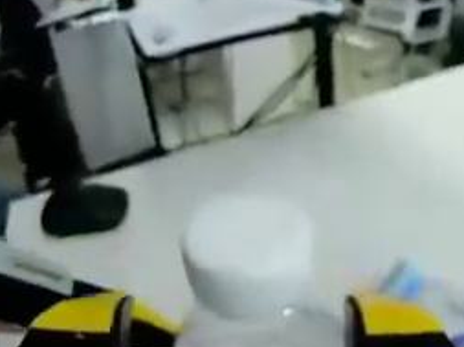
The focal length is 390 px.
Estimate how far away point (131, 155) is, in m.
1.847
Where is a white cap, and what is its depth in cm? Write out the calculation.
Pixel: (246, 245)
Endpoints: (184, 257), (310, 257)
Size in pixels = 310 − 184 = 126 px
True size ≈ 3.0 cm
Distance = focal length × true size / size in pixels = 390 × 3.0 / 126 = 9.3 cm
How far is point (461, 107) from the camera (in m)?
0.510
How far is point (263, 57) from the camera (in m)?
1.916
